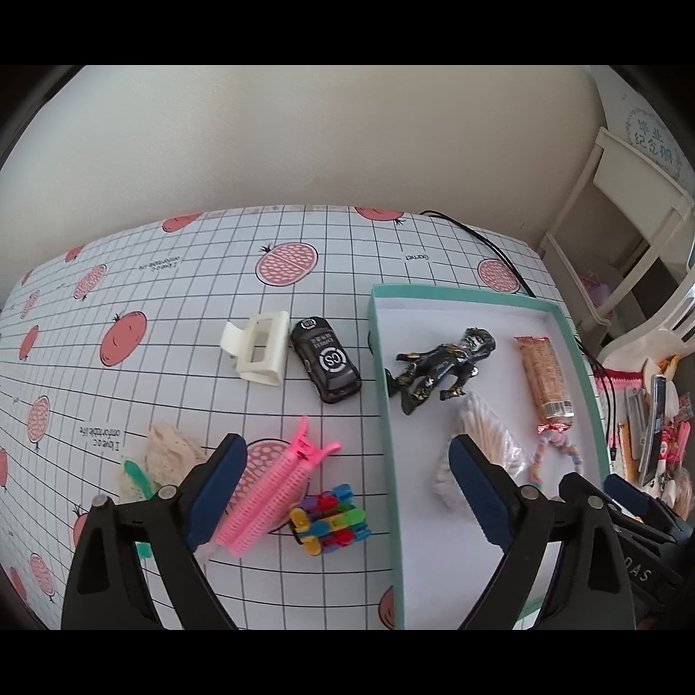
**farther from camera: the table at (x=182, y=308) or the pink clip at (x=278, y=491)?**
the table

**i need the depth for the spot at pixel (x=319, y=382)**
Looks like 7.0 inches.

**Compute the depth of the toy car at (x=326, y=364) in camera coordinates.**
Approximately 6.8 inches.

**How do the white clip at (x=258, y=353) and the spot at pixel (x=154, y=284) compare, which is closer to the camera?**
The white clip at (x=258, y=353).

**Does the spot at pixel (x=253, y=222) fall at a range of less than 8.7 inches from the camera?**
no

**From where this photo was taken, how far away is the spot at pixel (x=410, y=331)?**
8.7 inches.

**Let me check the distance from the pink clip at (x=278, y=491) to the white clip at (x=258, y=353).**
About 3.6 inches.

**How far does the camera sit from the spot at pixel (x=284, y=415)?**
The spot at pixel (x=284, y=415) sits about 7.2 inches away.

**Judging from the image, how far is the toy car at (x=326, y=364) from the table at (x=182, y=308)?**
It comes to 6.3 inches.

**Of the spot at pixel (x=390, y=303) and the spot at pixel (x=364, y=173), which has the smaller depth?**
The spot at pixel (x=390, y=303), I think.

